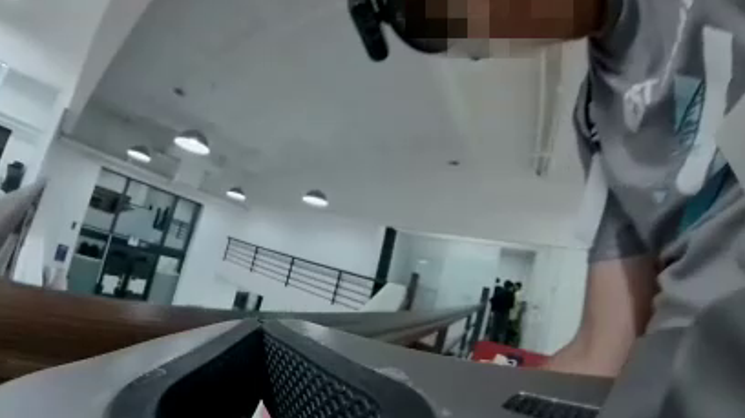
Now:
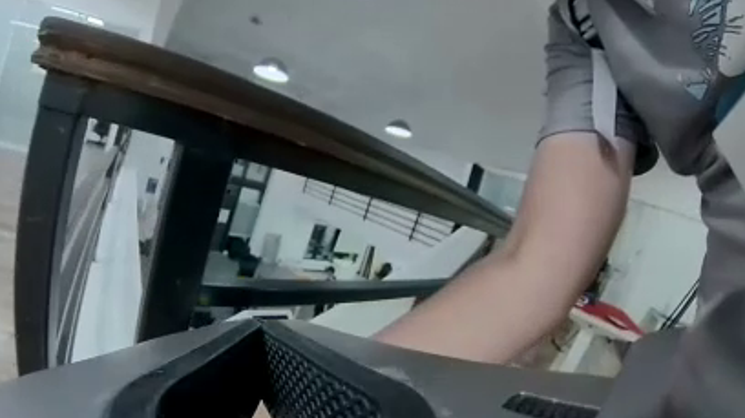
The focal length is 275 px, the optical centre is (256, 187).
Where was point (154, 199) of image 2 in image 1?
[63, 268]
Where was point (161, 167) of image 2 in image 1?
[73, 232]
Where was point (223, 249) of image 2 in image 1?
hidden
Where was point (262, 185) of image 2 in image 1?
[180, 252]
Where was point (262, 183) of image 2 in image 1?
[180, 250]
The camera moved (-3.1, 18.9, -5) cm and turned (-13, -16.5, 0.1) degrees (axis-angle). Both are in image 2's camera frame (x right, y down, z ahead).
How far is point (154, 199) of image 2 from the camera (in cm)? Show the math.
Same point in image 1: (63, 268)
Lens distortion: too large to triangulate
Depth ≈ 831.2 cm
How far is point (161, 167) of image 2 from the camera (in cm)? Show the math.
Same point in image 1: (73, 232)
Lens distortion: too large to triangulate
Depth ≈ 825.0 cm
